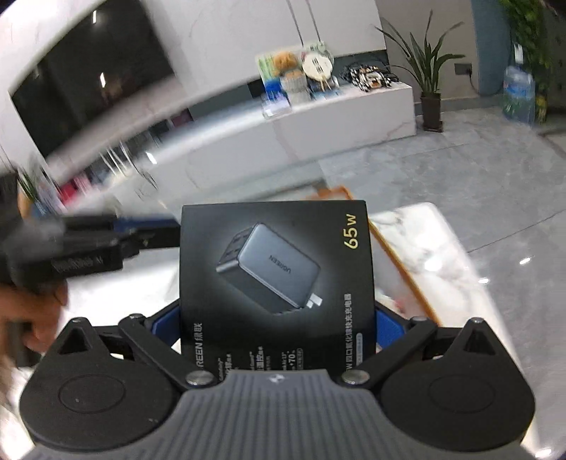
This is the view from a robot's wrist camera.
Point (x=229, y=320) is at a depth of 107 mm.
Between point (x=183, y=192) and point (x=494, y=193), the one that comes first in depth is point (x=494, y=193).
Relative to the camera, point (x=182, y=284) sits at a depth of 114 mm.
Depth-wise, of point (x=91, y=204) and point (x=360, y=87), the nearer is point (x=360, y=87).
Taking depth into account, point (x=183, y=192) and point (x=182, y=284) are 1508 mm apart.
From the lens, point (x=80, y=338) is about 66 mm away.
